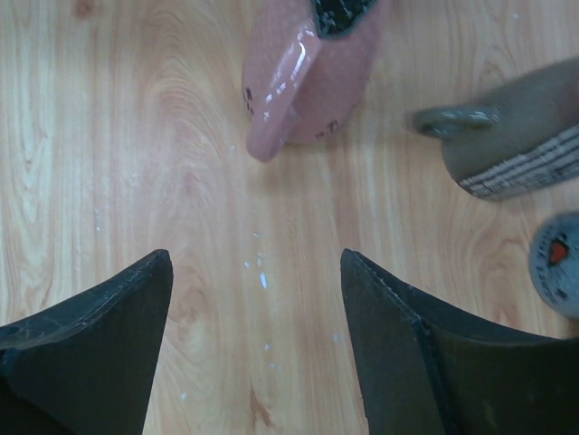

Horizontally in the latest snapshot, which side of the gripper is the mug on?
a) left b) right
b
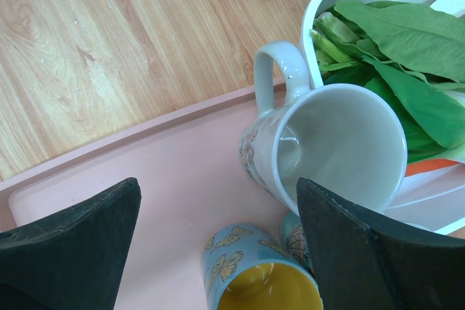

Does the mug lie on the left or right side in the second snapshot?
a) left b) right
b
